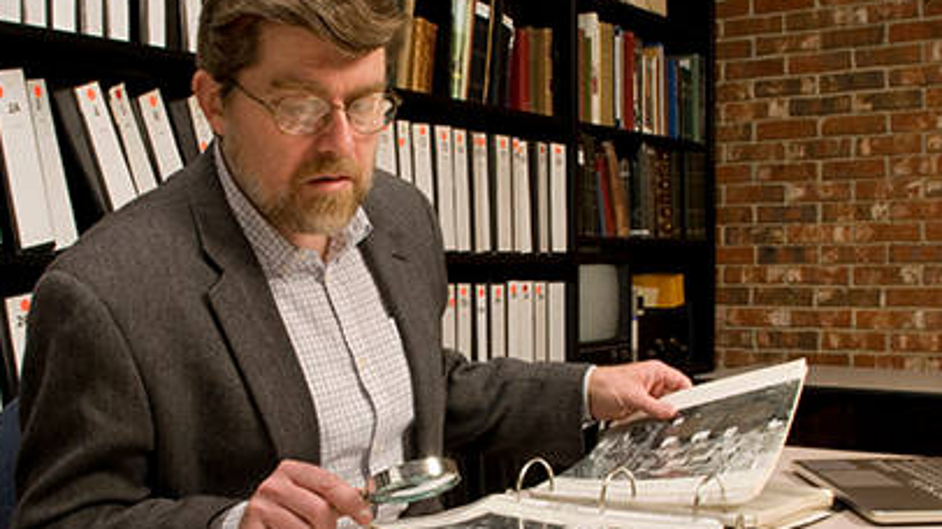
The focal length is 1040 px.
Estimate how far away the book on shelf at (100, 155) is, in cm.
192.6
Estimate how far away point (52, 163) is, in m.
1.876
